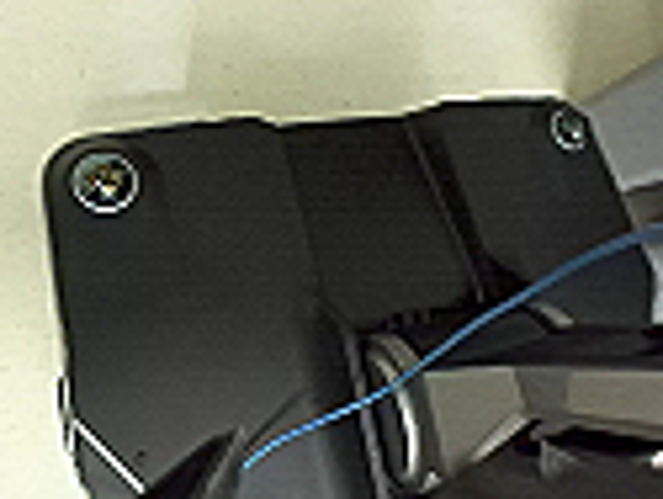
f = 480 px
1. Check the photo: how much farther is the surface at (538, 61) than the surface at (421, 363), in centimetres? Round it. Answer in JSON.
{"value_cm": 67}
2. Of the surface at (559, 39) and the surface at (448, 305), which is a longer way from the camera? Answer in JSON.
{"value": "surface at (559, 39)"}
3. In this image, is the surface at (71, 220) over 29 cm away from the camera? Answer in JSON.
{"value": true}
4. nearer the camera? the surface at (602, 50) or the surface at (129, 193)
Answer in JSON.
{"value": "surface at (129, 193)"}
5. Give an estimate of the distance between the surface at (602, 50) and the surface at (448, 305). Give it in centimetres. Round it. Answer in JSON.
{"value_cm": 90}
6. What's the straight distance from the surface at (71, 220) over to the surface at (421, 363), in centimetres? Round it. Answer in JSON.
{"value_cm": 31}
